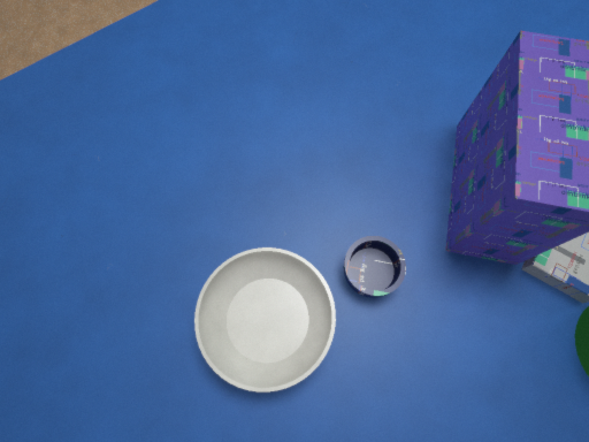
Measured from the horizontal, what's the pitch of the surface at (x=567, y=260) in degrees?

0

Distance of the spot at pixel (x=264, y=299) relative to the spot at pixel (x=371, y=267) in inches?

4.3

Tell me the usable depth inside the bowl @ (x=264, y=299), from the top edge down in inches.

1.2

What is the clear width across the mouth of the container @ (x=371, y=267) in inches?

1.9

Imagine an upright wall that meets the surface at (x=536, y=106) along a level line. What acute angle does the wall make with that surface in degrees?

90

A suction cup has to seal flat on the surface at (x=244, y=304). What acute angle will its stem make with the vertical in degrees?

0

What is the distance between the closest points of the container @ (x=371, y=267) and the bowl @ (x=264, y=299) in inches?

1.0

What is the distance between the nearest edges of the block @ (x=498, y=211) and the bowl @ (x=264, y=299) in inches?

5.1

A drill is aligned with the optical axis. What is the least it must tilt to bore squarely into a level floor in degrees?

20

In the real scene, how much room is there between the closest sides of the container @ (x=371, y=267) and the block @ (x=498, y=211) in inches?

2.0

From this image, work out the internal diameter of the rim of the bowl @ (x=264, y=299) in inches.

4.5

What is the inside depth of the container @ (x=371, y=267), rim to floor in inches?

0.8

